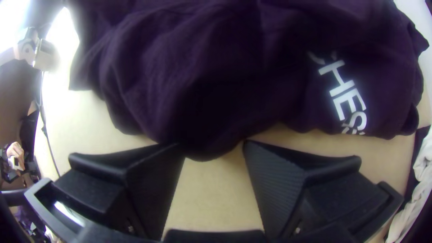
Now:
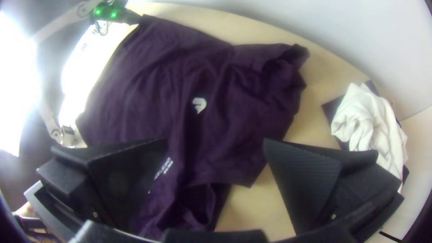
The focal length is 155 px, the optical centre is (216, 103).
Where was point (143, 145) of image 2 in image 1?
on the gripper
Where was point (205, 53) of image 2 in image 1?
out of view
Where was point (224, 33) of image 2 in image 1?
out of view
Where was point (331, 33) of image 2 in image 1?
out of view
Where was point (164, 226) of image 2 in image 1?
out of view
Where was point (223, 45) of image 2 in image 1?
out of view
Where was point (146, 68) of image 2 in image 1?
out of view
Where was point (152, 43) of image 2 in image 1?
out of view
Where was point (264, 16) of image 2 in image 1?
out of view
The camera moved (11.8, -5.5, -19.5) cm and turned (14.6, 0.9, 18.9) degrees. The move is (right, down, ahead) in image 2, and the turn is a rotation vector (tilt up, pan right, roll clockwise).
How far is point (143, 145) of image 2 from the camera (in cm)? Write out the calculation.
In image 1: it moves with the camera, so can't triangulate
Depth by eye ≈ 7.3 cm
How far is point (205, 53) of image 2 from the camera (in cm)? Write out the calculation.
In image 1: out of view, so can't triangulate
Depth by eye ≈ 36.7 cm
